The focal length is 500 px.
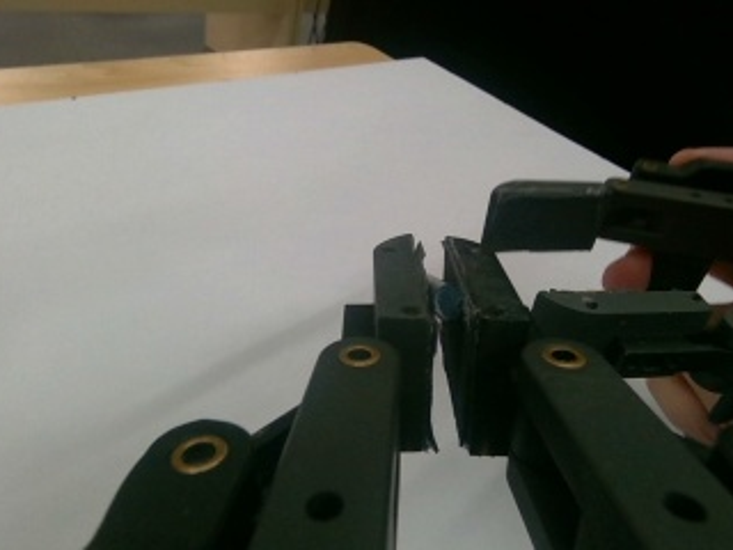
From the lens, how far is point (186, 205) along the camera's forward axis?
0.30m

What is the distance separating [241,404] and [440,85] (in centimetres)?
43.7

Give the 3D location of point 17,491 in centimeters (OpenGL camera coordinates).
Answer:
(-11.5, -7.1, -16.6)

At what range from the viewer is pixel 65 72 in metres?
0.42

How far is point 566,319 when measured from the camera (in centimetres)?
9.9

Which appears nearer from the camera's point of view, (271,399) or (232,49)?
(271,399)

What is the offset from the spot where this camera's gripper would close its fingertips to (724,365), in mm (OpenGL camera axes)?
(74, -20, -6)

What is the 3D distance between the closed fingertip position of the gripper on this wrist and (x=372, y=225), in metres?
0.21

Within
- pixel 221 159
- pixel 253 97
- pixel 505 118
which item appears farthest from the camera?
pixel 505 118

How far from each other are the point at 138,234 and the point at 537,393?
25.1 centimetres

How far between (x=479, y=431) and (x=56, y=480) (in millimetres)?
157

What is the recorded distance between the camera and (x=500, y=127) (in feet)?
1.60

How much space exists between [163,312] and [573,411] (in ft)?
0.69

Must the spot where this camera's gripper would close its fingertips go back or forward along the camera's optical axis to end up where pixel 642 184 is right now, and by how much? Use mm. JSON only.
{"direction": "forward", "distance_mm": 56}

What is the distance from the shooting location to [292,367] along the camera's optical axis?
0.23m

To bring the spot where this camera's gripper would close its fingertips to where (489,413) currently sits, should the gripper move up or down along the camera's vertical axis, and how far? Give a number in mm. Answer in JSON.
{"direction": "down", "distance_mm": 22}

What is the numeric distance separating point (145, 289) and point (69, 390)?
0.198 ft

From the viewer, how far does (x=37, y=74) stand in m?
0.41

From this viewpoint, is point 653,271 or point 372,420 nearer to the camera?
point 372,420

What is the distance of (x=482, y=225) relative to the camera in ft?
1.16

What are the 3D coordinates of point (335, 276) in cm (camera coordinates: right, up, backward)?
(-1.7, -0.1, -27.9)

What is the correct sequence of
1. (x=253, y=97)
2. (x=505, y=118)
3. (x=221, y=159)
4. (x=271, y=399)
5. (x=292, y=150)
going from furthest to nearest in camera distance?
(x=505, y=118), (x=253, y=97), (x=292, y=150), (x=221, y=159), (x=271, y=399)

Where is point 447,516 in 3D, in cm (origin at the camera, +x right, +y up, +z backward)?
(3.2, -9.3, -19.1)

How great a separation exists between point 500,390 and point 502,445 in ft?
0.04

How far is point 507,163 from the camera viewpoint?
1.417 ft

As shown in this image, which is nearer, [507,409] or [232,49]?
[507,409]

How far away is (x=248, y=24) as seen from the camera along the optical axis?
180.7 cm
